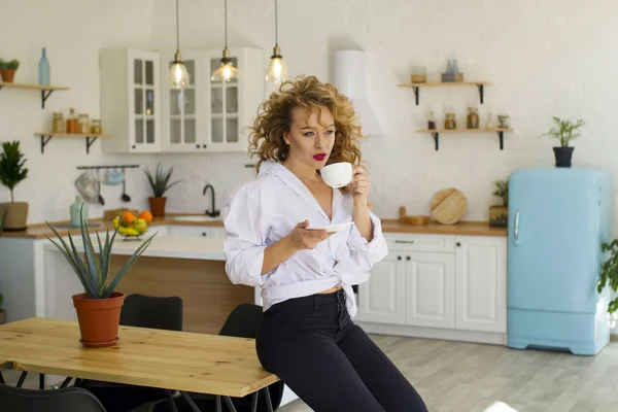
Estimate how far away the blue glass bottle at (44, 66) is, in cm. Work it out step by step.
Edges: (43, 47), (44, 85)
True span ≈ 29.6 cm
Span in pixels = √((44 - 43)² + (85 - 47)²) = 38 px
Focal length ≈ 880 px
Depth = focal length · true span / span in pixels = 880 · 29.6 / 38 = 685.5 cm
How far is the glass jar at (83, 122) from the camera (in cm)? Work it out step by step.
Edges: (84, 113), (84, 134)
True span ≈ 16.6 cm
Span in pixels = 134 - 113 = 21 px
Depth = focal length · true span / span in pixels = 880 · 16.6 / 21 = 695.6 cm
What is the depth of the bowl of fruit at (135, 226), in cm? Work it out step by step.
Edges: (112, 220), (151, 220)
True span ≈ 25.2 cm
Span in pixels = 151 - 112 = 39 px
Depth = focal length · true span / span in pixels = 880 · 25.2 / 39 = 568.6 cm
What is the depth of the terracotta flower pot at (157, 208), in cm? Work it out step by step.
Edges: (157, 196), (157, 217)
True span ≈ 19.0 cm
Span in pixels = 217 - 196 = 21 px
Depth = focal length · true span / span in pixels = 880 · 19.0 / 21 = 796.2 cm
